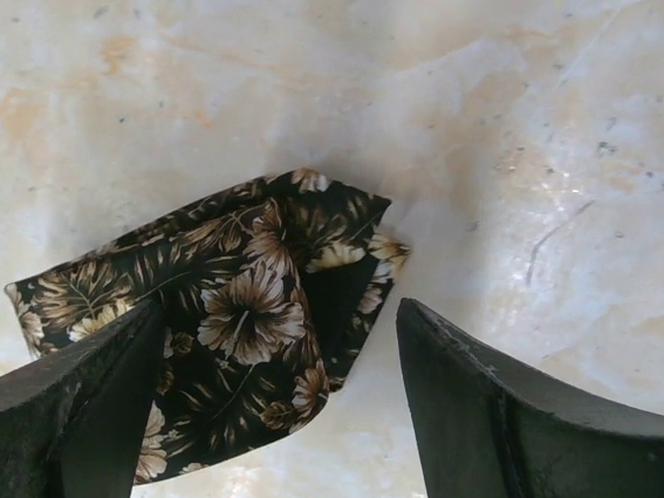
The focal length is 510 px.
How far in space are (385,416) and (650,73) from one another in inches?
5.33

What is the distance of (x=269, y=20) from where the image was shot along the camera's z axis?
15.7 centimetres

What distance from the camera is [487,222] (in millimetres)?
163

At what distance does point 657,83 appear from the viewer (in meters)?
0.15

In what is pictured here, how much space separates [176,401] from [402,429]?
0.280 feet

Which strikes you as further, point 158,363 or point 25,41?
point 25,41

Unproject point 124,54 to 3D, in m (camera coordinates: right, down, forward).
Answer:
(-0.071, -0.067, 0.167)

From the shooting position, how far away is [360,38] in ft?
0.51

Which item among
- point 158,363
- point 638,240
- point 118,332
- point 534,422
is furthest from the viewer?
point 638,240

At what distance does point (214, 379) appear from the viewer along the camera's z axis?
140mm

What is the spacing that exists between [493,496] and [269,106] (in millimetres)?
127

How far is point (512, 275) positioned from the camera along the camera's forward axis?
0.17m

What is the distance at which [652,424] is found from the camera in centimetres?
6.7

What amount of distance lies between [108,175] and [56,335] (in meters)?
0.06

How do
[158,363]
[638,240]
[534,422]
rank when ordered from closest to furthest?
1. [534,422]
2. [158,363]
3. [638,240]

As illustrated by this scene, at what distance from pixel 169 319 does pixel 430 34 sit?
11.3 centimetres

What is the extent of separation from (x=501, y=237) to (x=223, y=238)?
87mm

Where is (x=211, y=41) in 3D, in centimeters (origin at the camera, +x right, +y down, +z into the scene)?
(-4.0, -6.8, 16.2)

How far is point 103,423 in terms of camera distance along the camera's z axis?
96 millimetres

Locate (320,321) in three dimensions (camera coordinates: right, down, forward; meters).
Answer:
(-0.004, 0.023, 0.159)

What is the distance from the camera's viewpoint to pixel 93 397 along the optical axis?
0.09m

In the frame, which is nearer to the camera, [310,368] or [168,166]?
[310,368]

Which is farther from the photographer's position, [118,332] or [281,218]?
[281,218]
